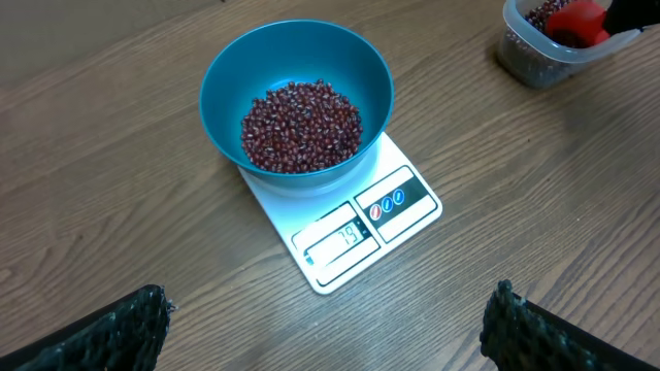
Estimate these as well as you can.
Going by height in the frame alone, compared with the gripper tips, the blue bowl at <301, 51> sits higher.
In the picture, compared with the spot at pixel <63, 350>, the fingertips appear higher.
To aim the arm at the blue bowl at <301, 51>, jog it 1 inch left and 2 inches up.
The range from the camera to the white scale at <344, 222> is 13 inches.
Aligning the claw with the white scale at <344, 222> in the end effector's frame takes 1 inch right and 4 inches down.
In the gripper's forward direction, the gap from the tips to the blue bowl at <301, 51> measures 12 inches.
